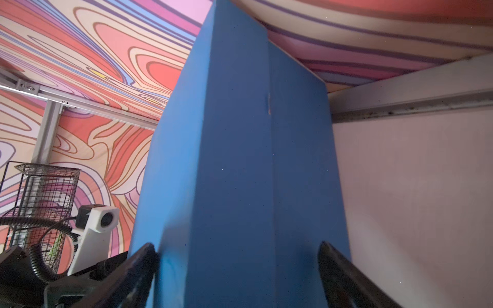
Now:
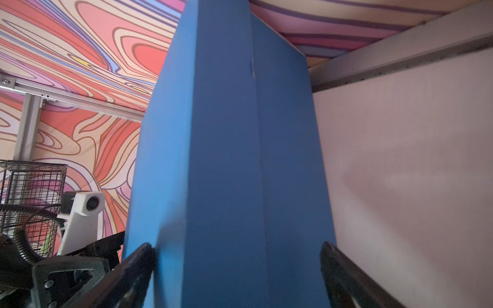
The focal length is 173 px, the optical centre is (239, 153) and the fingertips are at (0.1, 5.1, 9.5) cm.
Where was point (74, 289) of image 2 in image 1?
out of view
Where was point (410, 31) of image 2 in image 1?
[452, 65]
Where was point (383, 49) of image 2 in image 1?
[417, 81]
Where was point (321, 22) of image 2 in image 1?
[344, 50]
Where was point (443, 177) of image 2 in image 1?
out of view
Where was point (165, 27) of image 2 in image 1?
[180, 48]
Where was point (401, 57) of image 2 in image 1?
[438, 94]
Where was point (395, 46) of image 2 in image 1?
[432, 79]
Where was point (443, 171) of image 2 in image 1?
out of view
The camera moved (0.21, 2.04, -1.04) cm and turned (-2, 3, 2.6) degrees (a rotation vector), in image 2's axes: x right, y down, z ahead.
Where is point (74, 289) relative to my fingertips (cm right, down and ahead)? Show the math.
Same point in image 1: out of view, so can't triangulate
Estimated depth ≈ 20.3 cm
Right of the camera ≈ -19.5 cm
Down from the camera ≈ 14.9 cm
From the fingertips = (right, down, depth) - fingertips = (-19.5, 14.9, 20.3) - (0.1, 5.1, 9.5) = (-19.6, 9.8, 10.8) cm
If I closed now, would that point be between the fingertips? no
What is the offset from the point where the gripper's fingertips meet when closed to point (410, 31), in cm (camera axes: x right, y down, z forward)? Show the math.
Same point in image 1: (452, 65)
Lens distortion: small, but non-square pixels can throw off triangulation
Estimated depth ≈ 12.1 cm
Right of the camera ≈ 12.0 cm
Down from the camera ≈ -8.0 cm
From the fingertips = (right, down, depth) - fingertips = (12.0, -8.0, 12.1) - (0.1, 5.1, 9.5) = (11.9, -13.1, 2.6) cm
If I closed now, would that point be between the fingertips? no
